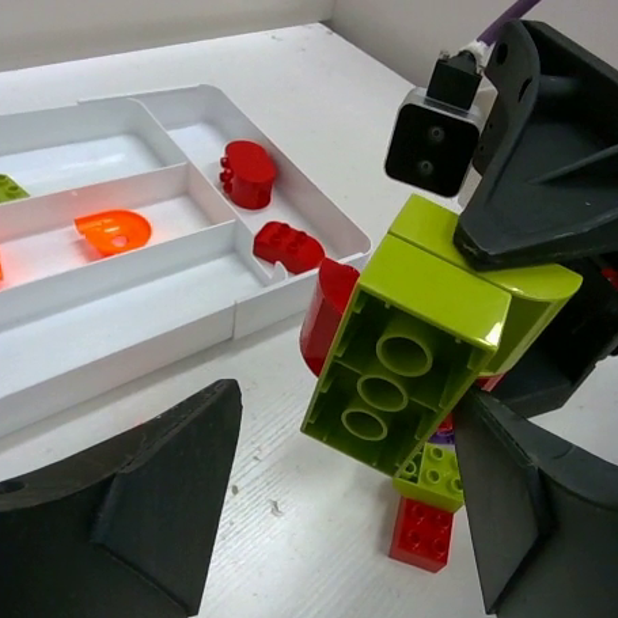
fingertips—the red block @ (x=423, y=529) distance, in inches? 7.9 inches
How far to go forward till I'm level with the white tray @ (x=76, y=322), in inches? 6.1 inches
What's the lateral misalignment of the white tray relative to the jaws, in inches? left 7.8 inches
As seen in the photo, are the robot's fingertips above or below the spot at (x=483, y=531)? above
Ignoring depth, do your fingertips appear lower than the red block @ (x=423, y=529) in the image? no
